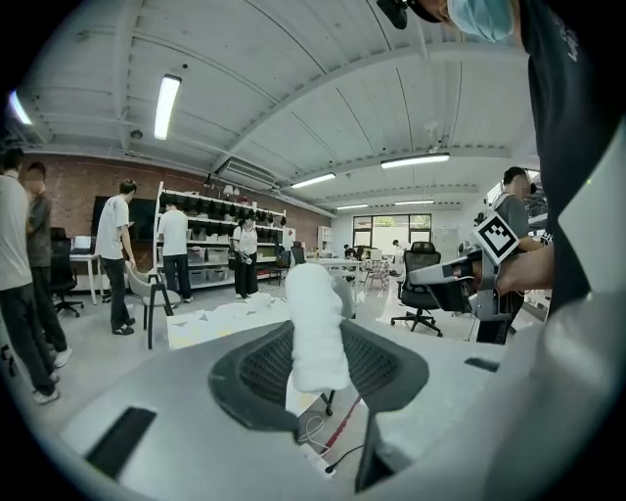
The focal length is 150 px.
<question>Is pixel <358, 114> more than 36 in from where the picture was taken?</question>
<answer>yes</answer>
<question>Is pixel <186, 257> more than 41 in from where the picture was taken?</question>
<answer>yes</answer>
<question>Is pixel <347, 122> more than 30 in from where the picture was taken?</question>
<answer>yes</answer>
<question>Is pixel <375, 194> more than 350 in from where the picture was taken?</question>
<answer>no</answer>
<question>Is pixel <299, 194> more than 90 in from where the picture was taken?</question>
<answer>yes</answer>
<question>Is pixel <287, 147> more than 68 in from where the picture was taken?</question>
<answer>yes</answer>
